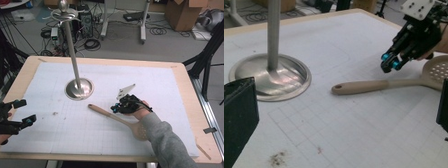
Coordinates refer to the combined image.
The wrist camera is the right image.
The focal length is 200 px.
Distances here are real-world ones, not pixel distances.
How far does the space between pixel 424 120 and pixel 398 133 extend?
2.86 inches

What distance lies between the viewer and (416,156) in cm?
29.5

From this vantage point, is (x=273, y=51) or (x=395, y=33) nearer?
(x=273, y=51)

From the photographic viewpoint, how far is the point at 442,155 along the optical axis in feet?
1.011

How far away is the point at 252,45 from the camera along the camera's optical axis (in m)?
0.439

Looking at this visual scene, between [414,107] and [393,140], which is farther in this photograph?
[414,107]

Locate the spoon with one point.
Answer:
[380, 86]

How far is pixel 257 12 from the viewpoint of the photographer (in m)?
2.110

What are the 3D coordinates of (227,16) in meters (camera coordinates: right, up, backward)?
(-1.091, 0.674, -1.884)

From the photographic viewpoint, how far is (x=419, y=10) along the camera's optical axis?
0.339 meters

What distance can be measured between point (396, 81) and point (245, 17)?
198.1cm

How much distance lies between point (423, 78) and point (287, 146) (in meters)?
0.342

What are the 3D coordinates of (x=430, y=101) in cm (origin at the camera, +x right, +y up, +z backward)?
(19.4, -3.6, -41.2)

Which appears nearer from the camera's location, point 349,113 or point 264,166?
point 264,166

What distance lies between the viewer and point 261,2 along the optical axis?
2.249 metres

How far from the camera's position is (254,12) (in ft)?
6.816

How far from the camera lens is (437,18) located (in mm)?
340

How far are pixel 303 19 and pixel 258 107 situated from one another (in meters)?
0.404
